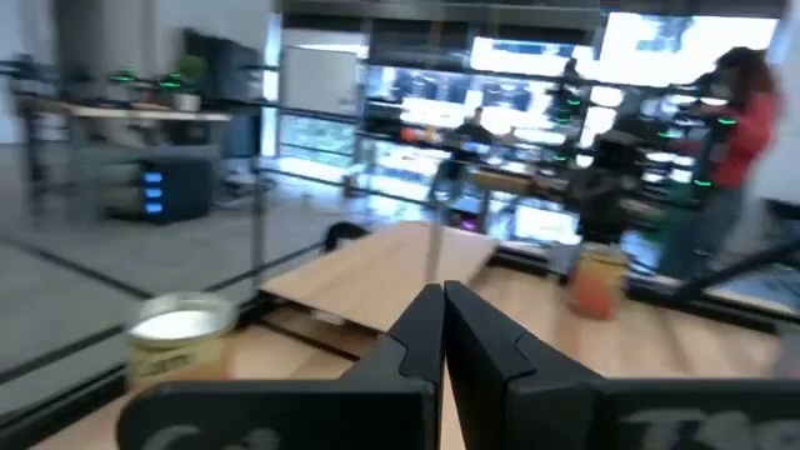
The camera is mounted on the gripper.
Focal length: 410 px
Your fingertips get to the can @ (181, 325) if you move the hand 16 cm left, 10 cm down and 14 cm forward.
